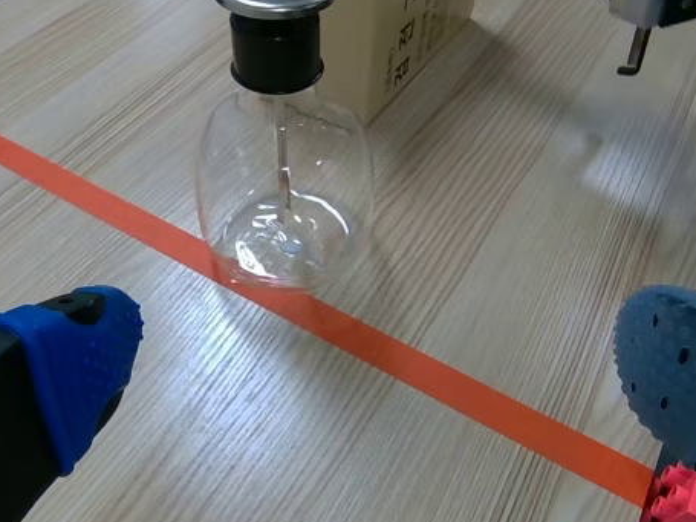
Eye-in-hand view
I'm trying to tell which is farther from the camera, pixel (340, 158) or pixel (487, 14).

Looks like pixel (487, 14).

If I'm looking through this camera, how far away is the flask at pixel (282, 170)? No need to be exact.

About 28 cm from the camera.

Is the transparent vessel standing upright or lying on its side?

The transparent vessel is standing upright.

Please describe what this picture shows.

The picture shows a clear, rounded vessel with a black neck and a silver-coloured top on a wood-grain surface crossed by a strip of red-orange tape, with a beige box behind it and blue gripper fingers at the sides.

